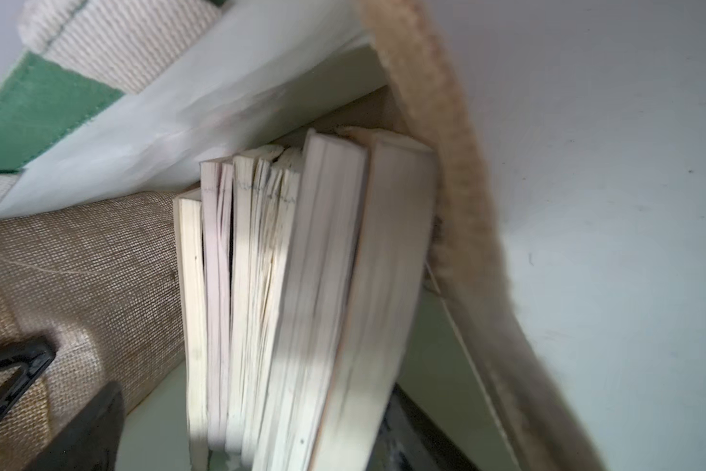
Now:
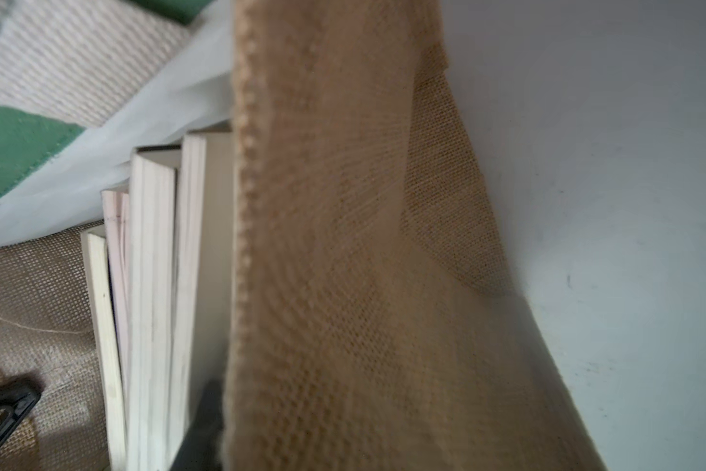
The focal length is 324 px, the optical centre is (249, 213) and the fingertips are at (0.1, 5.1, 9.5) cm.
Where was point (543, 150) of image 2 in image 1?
[509, 140]
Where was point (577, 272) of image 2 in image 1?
[539, 251]
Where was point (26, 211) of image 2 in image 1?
[48, 178]
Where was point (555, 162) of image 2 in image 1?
[519, 151]
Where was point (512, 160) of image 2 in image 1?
[483, 150]
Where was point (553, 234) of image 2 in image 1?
[517, 217]
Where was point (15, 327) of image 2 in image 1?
[31, 285]
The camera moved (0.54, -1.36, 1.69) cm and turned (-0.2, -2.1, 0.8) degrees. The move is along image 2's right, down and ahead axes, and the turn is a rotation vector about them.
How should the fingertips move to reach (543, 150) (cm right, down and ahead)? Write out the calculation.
Match in image 1: (509, 140)
Lens distortion: small, but non-square pixels can throw off triangulation
Estimated depth ≈ 19.9 cm
Right of the camera ≈ 18.1 cm
Down from the camera ≈ -3.6 cm
Offset = (right, down, depth) − fingertips = (18.1, -3.6, 19.9) − (0.1, 5.1, 9.5) = (18.0, -8.7, 10.4) cm
Between the fingers? no
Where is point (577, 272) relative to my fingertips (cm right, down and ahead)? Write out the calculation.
Match in image 1: (539, 251)
Lens distortion: small
With the camera's turn undone = (539, 251) rotated by (0.2, 2.1, -0.8) degrees = (562, 247)
Shift in y = 247 − 272 = -25 px
Pixels from centre = 247 − 213 = 34 px
Depth = (focal length × move down − pixels from centre × move ahead) ÷ shift = (324 × (-1.36) − 34 × 1.69) ÷ (-25) = (-440.64 − 57.46) ÷ (-25) = -498.1 ÷ (-25) = 19.9 cm
Right of the camera ≈ 20.2 cm
Down from the camera ≈ 3.4 cm
Offset = (right, down, depth) − fingertips = (20.2, 3.4, 19.9) − (0.1, 5.1, 9.5) = (20.1, -1.7, 10.4) cm
Between the fingers? no
